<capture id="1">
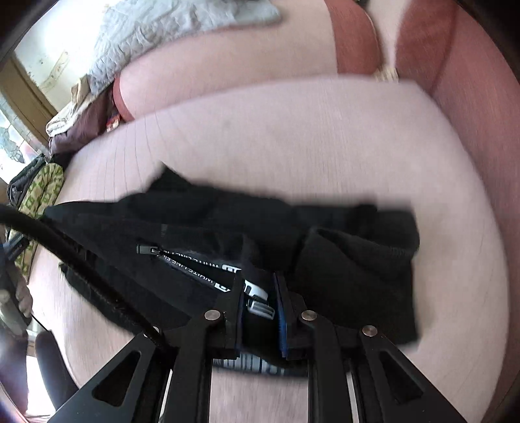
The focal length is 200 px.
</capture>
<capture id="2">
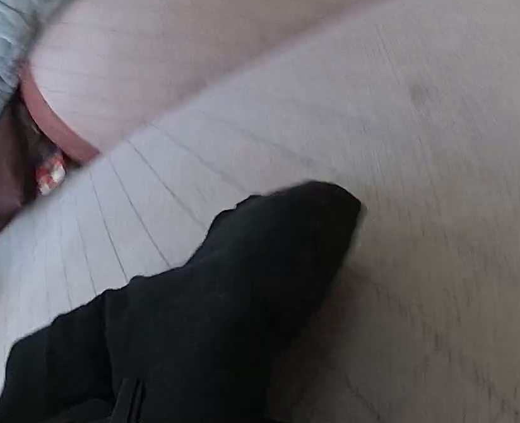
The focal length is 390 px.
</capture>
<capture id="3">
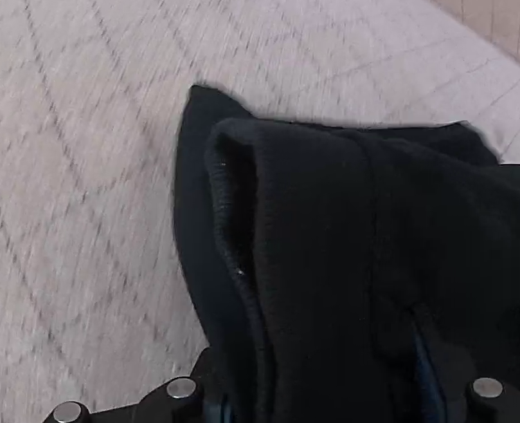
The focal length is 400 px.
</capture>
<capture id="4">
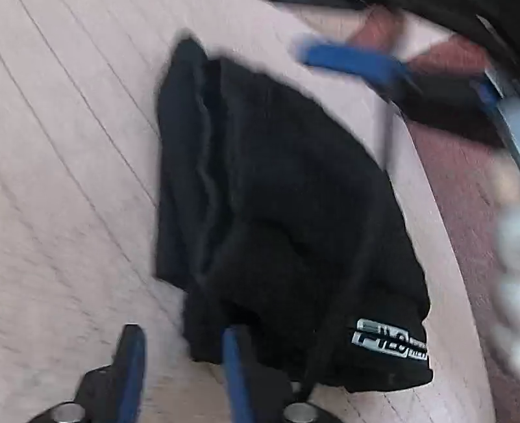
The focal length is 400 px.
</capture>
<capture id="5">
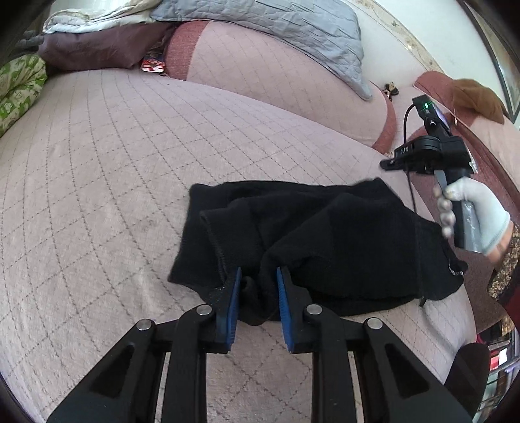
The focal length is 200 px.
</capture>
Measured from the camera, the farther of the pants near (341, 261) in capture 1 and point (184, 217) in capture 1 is point (184, 217) in capture 1.
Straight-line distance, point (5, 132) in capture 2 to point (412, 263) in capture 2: 25 inches.
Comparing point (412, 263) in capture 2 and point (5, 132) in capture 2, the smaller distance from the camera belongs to point (412, 263) in capture 2.
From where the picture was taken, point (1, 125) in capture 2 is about 21 inches away.
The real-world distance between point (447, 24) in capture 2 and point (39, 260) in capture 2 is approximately 19 inches.
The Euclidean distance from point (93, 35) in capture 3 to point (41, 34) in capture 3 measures 1 inch.
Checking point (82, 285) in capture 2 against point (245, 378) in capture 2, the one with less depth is point (245, 378) in capture 2.
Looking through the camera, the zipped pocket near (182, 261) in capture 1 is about 6 inches away.
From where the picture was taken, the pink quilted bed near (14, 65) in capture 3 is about 5 inches away.
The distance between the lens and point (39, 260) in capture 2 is 17 inches.
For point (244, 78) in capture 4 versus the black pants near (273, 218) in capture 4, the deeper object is point (244, 78) in capture 4.
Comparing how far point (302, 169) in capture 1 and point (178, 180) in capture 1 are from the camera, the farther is point (178, 180) in capture 1.
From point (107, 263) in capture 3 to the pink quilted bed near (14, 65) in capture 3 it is 4 inches.
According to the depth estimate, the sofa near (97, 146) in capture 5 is 6 inches from the camera.
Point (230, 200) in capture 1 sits 8 inches from the camera.
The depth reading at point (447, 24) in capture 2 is 9 inches.
